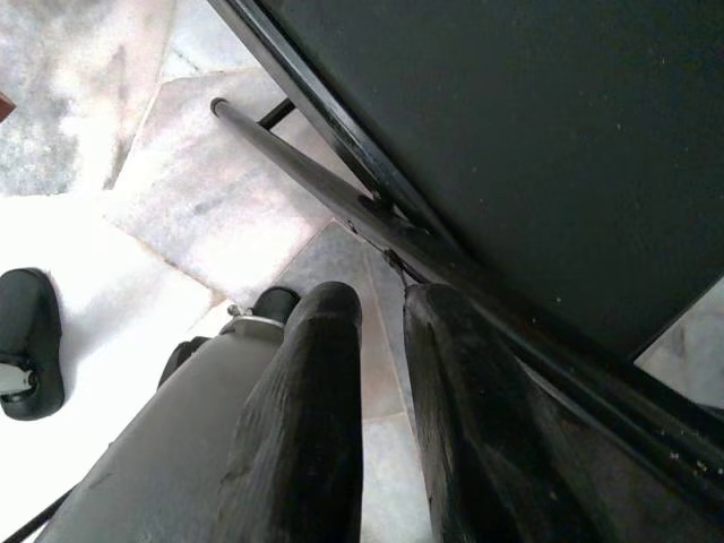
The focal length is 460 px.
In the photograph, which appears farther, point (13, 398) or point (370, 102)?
point (13, 398)

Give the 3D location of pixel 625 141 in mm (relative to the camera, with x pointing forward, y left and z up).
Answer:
(239, -139, 67)

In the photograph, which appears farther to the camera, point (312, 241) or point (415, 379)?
point (312, 241)

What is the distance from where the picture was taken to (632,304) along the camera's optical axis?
248 mm

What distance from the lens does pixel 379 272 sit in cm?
65.8

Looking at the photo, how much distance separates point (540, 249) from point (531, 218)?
0.017 meters

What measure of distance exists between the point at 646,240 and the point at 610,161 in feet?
0.156

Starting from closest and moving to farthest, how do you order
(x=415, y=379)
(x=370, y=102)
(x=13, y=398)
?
(x=415, y=379)
(x=370, y=102)
(x=13, y=398)

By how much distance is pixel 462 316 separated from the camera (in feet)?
0.256

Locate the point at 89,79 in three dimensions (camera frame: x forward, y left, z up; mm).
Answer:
(590, 354, 247)

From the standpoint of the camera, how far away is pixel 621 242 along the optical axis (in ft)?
0.800

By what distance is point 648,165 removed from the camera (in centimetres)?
24.2

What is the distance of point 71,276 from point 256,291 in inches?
9.71

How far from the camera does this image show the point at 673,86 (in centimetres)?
24.1

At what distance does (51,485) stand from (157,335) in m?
0.250

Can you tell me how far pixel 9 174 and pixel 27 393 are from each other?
28.4 centimetres

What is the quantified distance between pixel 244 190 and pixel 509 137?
1.504ft

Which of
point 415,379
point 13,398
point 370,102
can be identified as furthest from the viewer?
point 13,398

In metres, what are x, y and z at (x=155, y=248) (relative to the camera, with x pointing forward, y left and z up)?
(0.625, 0.283, 0.029)

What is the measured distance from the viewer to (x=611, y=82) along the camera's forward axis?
0.236m

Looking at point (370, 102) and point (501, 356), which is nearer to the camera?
point (501, 356)

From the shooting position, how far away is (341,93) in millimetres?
231

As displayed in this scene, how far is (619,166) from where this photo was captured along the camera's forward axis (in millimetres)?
240
